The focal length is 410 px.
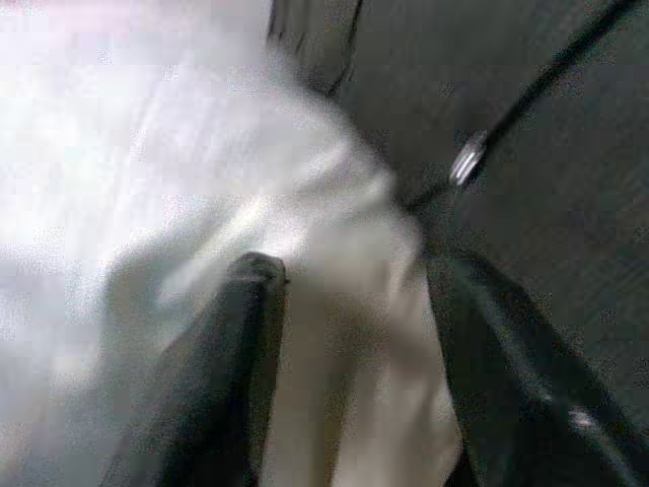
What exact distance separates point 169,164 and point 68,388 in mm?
65

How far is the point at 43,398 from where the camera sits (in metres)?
0.093

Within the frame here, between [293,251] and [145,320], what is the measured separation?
43 millimetres

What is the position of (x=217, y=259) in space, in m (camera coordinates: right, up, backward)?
(-0.028, -0.005, -0.109)

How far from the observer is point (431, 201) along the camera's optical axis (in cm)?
22.3

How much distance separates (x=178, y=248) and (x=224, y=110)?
0.231ft

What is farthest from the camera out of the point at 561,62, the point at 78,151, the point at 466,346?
the point at 561,62

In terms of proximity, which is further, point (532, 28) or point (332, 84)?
point (332, 84)

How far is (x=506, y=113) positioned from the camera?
0.174m

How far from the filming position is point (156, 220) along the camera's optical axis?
106mm

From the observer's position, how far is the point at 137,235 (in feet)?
0.332

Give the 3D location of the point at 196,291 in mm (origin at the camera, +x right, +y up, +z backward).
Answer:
(-32, -13, -103)

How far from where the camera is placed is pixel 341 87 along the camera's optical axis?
40.5cm

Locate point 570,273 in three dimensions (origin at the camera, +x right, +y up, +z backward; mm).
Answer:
(83, -12, -138)

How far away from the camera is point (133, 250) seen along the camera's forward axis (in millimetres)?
99

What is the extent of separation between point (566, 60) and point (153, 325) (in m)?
0.160

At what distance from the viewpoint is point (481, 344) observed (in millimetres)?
71

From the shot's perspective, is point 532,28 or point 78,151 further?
point 532,28

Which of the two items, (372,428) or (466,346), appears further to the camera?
(372,428)

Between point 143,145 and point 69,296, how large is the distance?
55 mm

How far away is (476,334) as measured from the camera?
0.073 m

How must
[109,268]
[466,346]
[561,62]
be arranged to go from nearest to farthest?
[466,346], [109,268], [561,62]

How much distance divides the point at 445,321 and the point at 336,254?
47mm
